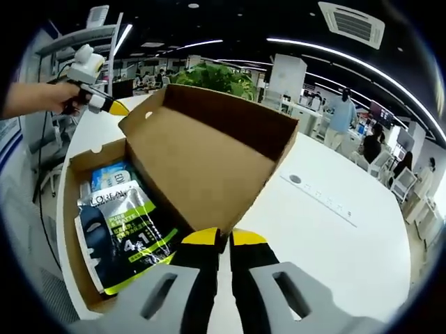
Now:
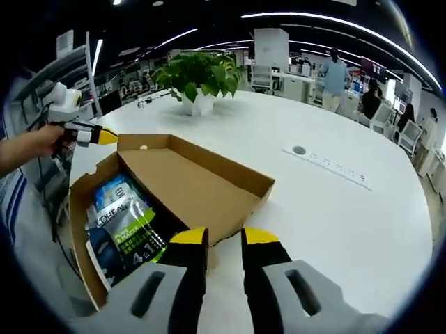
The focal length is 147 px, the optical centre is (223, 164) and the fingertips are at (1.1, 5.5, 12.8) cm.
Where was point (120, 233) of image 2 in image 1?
[115, 217]
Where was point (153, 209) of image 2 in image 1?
[154, 202]
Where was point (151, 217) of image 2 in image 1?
[151, 209]
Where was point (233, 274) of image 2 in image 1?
[222, 276]
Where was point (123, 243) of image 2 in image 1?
[117, 228]
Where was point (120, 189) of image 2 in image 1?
[121, 175]
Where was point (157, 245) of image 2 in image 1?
[153, 236]
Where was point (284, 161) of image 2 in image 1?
[280, 187]
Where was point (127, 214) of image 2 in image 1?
[126, 201]
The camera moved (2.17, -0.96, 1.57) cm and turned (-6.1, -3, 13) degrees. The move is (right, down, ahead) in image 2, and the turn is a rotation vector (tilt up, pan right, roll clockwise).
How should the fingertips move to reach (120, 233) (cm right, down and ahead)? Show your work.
Same point in image 1: (115, 217)
Lens distortion: too large to triangulate
Estimated depth ≈ 14.5 cm
Right of the camera ≈ -13.9 cm
Down from the camera ≈ 9.3 cm
From the fingertips = (right, down, depth) - fingertips = (-13.9, 9.3, 14.5) - (1.1, 5.5, 12.8) = (-15.0, 3.8, 1.7) cm
Between the fingers? no
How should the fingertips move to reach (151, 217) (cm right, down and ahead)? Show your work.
Same point in image 1: (151, 209)
Lens distortion: too large to triangulate
Estimated depth ≈ 17.3 cm
Right of the camera ≈ -9.8 cm
Down from the camera ≈ 7.2 cm
From the fingertips = (right, down, depth) - fingertips = (-9.8, 7.2, 17.3) - (1.1, 5.5, 12.8) = (-10.9, 1.7, 4.5) cm
Between the fingers? no
